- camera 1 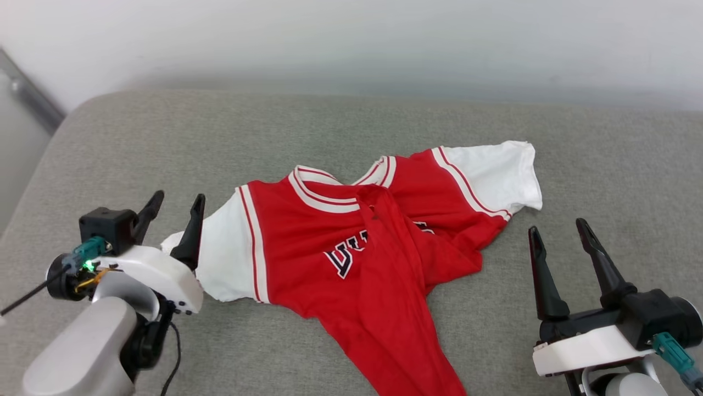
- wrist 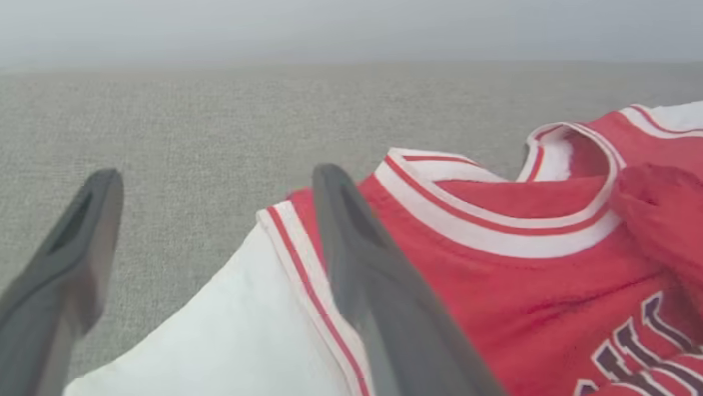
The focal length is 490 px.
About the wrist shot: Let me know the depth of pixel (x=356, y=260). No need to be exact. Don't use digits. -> eighty-three millimetres
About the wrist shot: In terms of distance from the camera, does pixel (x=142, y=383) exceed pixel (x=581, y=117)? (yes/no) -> no
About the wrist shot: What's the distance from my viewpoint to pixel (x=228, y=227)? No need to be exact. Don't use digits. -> two hundred fifty-three millimetres
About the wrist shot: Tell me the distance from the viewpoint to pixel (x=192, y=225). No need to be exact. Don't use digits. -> two hundred fifty-one millimetres
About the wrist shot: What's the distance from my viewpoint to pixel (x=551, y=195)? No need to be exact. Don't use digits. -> two hundred sixty-nine millimetres
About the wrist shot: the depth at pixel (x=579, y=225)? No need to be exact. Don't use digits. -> two hundred sixty millimetres
